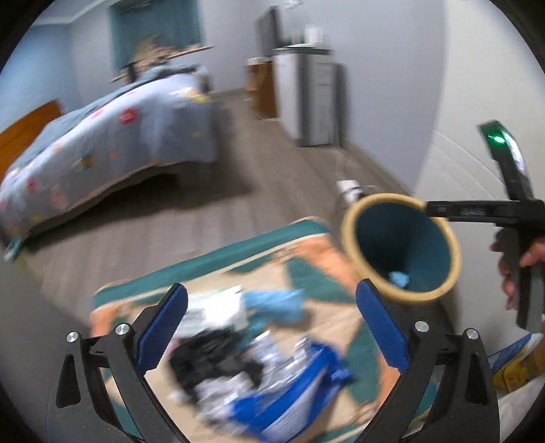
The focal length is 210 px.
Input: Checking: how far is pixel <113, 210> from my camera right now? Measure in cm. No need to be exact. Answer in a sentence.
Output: Its depth is about 90 cm.
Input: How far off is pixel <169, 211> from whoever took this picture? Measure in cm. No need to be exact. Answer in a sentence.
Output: The depth is 86 cm.
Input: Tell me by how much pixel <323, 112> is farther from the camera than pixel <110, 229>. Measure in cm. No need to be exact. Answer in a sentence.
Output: Pixel <323, 112> sits 26 cm further back.
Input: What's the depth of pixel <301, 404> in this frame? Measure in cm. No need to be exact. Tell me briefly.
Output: Looks like 15 cm.
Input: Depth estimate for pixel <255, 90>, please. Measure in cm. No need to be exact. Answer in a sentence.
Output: It's about 146 cm away.
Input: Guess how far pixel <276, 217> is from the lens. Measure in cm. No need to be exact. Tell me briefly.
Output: About 78 cm.
